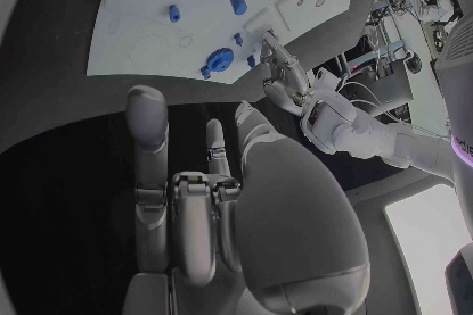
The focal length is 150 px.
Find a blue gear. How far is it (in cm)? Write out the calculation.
Pixel: (219, 61)
Opposite edges: (201, 70), (233, 54)
Span in the image = sqrt((233 - 201)^2 + (70 - 54)^2) = 36 px
Real span ≈ 7.6 cm
Distance = focal length * real span / span in the image = 150 * 7.6 / 36 = 31.7 cm
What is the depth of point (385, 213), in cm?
151.2
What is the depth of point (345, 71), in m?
1.164
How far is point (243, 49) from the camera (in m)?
0.323
